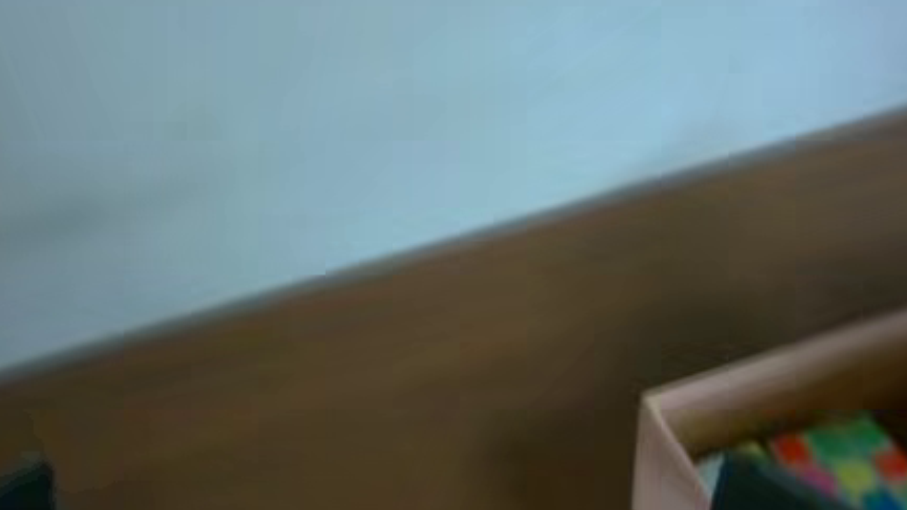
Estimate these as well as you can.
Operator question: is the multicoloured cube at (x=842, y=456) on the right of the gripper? yes
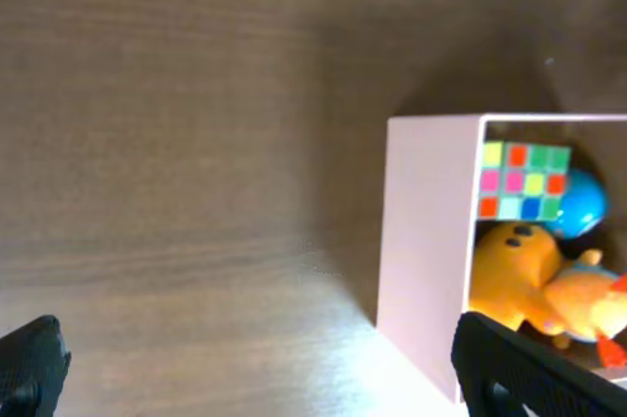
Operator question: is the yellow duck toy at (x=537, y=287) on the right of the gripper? yes
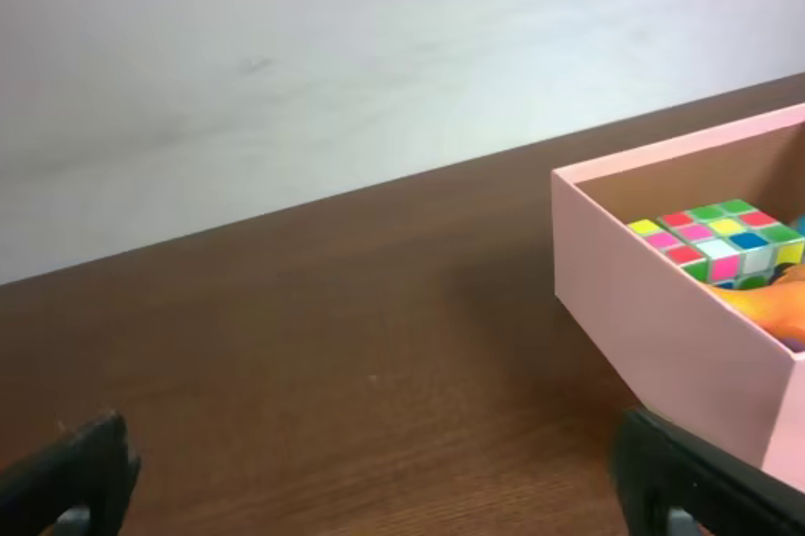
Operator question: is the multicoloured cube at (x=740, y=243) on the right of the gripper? yes
